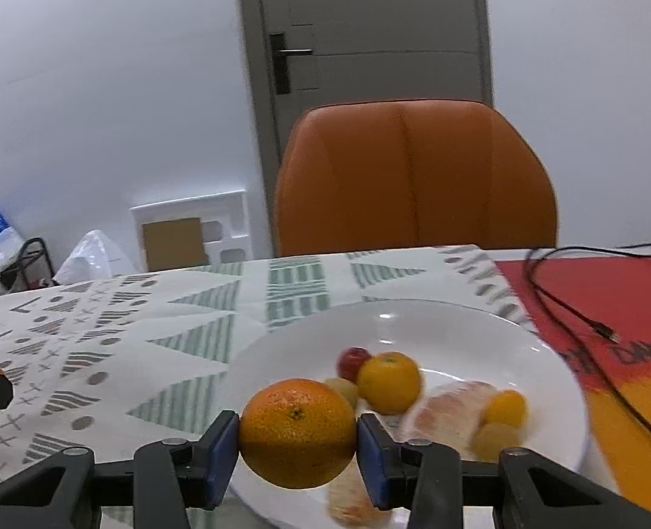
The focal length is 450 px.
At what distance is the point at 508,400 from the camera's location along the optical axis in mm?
230

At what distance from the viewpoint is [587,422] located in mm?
190

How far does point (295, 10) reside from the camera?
4.690 feet

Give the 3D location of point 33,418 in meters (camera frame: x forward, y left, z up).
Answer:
(0.271, 0.215, -0.109)

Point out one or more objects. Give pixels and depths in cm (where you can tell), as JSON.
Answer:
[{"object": "black cable", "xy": [601, 328]}, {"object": "larger orange", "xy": [295, 434], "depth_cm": 11.7}, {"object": "white plate", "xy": [550, 398], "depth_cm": 22.5}]

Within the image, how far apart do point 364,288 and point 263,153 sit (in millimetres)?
1306

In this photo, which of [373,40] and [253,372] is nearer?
[253,372]

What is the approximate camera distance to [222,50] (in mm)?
1476

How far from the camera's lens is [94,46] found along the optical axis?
1.428m

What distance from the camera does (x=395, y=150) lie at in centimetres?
74.2

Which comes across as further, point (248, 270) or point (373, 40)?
point (373, 40)

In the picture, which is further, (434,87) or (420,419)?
(434,87)

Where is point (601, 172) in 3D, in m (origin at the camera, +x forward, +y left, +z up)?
(0.947, -0.671, 0.239)

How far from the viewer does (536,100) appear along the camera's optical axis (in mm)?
1224

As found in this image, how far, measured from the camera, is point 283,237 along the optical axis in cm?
66.8

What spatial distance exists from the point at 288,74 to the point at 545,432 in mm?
1533

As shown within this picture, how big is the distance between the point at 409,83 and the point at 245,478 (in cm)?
157.8

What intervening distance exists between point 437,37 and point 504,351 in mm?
1518
